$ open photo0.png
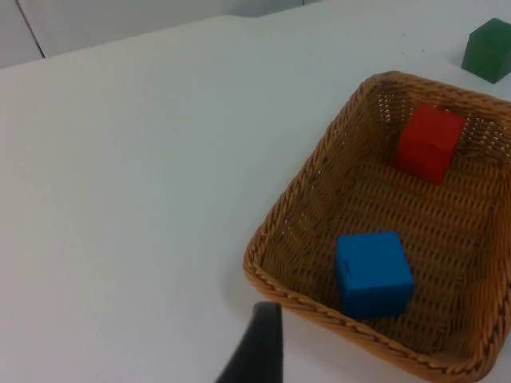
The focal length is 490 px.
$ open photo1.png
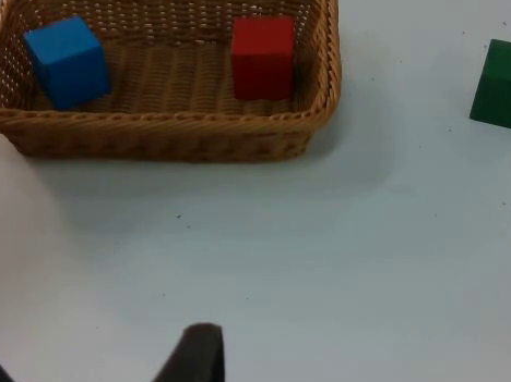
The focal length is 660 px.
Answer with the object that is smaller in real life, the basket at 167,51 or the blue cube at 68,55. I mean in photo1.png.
blue cube
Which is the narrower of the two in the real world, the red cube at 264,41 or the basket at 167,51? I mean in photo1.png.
red cube
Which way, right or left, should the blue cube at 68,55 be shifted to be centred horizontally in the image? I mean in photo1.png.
right
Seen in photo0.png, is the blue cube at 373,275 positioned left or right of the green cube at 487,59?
left
